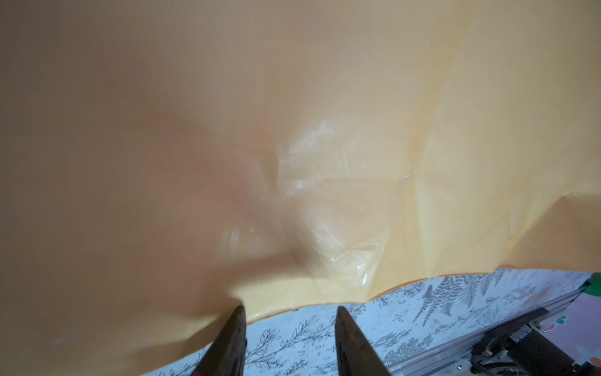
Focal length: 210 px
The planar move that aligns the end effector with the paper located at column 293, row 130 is 0.2cm to the right and 7.4cm up.
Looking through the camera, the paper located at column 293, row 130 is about 7.3cm away.
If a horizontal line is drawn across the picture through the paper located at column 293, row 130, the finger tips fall below it.
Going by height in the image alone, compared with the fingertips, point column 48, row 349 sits lower.
